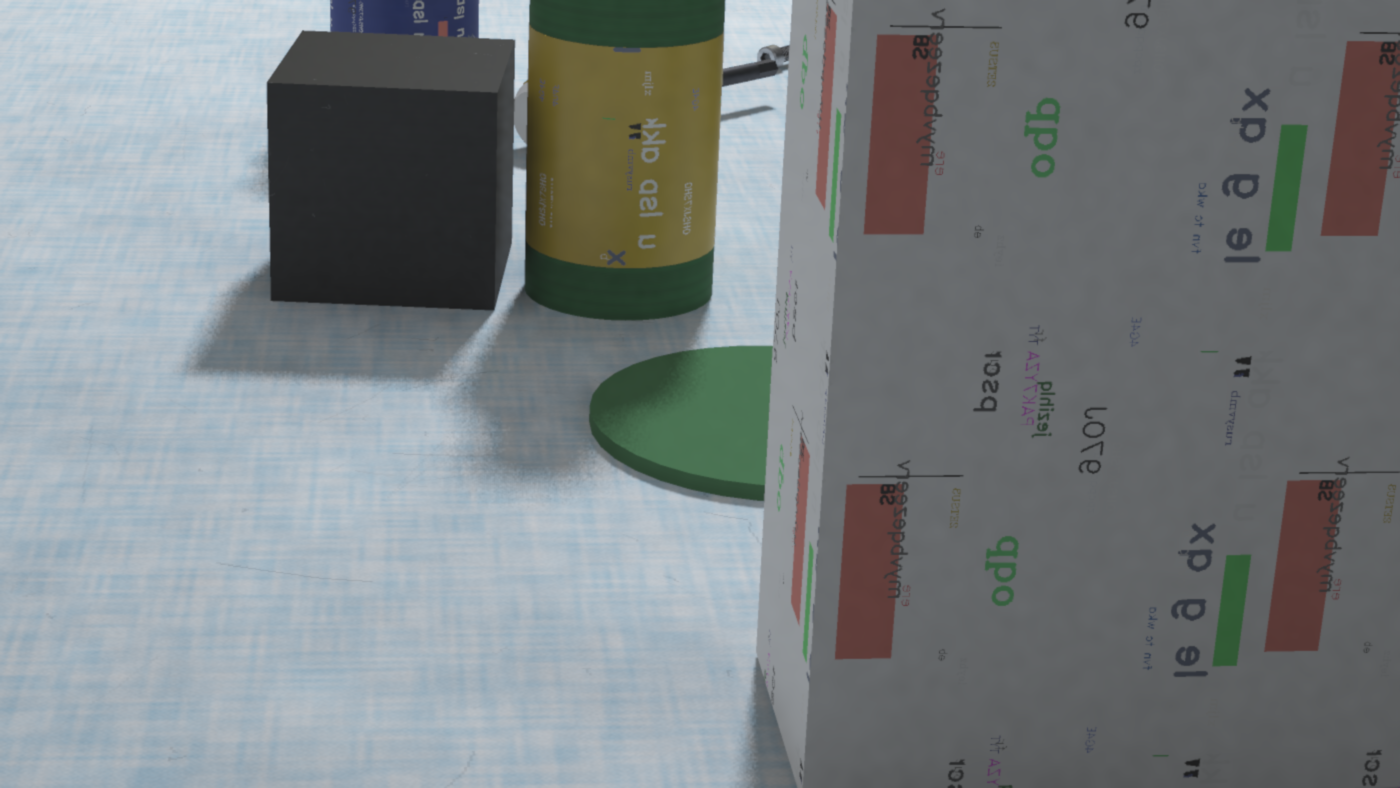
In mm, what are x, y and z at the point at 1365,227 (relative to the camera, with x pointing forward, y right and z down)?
(425, 111, -28)

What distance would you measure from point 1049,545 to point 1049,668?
0.079 feet

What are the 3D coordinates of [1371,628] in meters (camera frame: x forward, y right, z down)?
(0.453, 0.120, 0.042)

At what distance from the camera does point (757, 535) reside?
22.06 inches

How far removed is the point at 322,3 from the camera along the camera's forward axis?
40.63 inches

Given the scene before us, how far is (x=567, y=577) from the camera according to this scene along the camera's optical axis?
0.536 metres

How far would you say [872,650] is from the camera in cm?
44.3

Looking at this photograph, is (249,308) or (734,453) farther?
(249,308)

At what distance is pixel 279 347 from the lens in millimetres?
658

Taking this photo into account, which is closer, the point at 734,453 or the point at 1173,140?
the point at 1173,140

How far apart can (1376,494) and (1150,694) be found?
0.053 m

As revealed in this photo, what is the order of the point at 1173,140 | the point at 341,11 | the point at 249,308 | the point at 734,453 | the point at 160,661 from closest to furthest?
1. the point at 1173,140
2. the point at 160,661
3. the point at 734,453
4. the point at 249,308
5. the point at 341,11

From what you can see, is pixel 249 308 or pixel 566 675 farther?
pixel 249 308

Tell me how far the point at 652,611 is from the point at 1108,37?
0.171 meters

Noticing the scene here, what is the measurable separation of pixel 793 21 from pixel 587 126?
21.8cm

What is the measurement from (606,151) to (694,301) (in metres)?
0.052

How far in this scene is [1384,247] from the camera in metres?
0.426

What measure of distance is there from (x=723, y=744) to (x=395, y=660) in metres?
0.070

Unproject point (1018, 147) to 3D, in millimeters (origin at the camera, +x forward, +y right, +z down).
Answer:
(412, 52, -40)

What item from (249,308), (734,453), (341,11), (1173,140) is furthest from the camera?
(341,11)

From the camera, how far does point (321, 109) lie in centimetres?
67.2

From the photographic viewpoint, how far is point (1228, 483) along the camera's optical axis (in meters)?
0.439

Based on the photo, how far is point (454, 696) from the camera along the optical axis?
485mm
